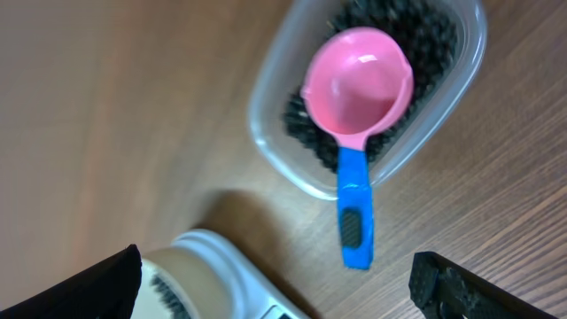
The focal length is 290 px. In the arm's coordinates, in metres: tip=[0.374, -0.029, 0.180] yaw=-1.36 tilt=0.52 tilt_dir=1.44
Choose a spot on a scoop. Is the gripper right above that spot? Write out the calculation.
Scoop: pixel (357, 89)
Spot straight below the gripper: (362, 172)
Gap right in the picture ≈ -0.019 m
Gap up in the picture ≈ 0.052 m
Picture right, in the arm's axes = (cos(yaw), sin(yaw)) = (cos(-1.36), sin(-1.36)) = (0.209, -0.978)
Picture up, in the arm's axes = (-sin(yaw), cos(yaw)) = (0.978, 0.209)
Move = gap right × picture right + gap up × picture up = -0.019 × (0.209, -0.978) + 0.052 × (0.978, 0.209) = (0.047, 0.029) m
Target = tip + move = (0.374, -0.029) + (0.047, 0.029) = (0.421, 0.000) m
Length of the move = √(0.047² + 0.029²) = 0.055 m
Lined up (within 0.02 m)? 0.055 ≥ 0.02, so no
